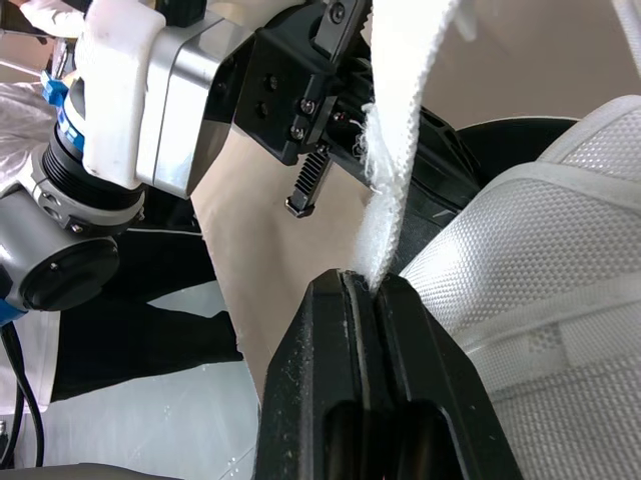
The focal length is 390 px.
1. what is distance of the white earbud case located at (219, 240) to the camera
no white earbud case in view
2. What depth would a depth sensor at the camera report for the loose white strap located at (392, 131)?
about 7.5cm
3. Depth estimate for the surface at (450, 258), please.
about 11.1cm
